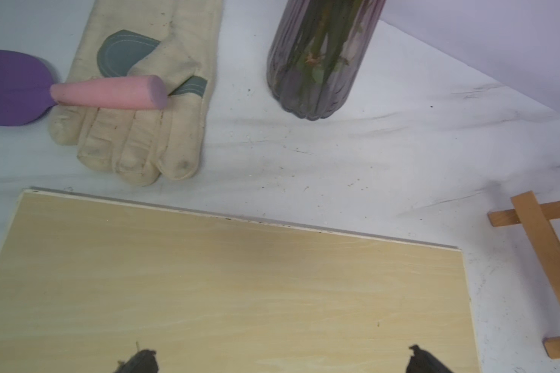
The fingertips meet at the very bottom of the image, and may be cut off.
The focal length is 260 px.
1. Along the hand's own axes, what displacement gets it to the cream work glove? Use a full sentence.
The cream work glove is 15.4 cm to the left, 13.1 cm up and 27.0 cm forward.
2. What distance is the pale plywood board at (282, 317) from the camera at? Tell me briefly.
About 24.2 cm from the camera.
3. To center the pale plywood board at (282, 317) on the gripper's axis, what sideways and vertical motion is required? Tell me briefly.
Move 0.6 cm to the left and 9.8 cm down.
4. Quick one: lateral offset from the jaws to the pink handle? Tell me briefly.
14.6 cm to the left or so.
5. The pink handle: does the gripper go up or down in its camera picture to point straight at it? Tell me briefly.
It's up.
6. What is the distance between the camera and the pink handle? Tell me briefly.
It's roughly 22.9 cm from the lens.
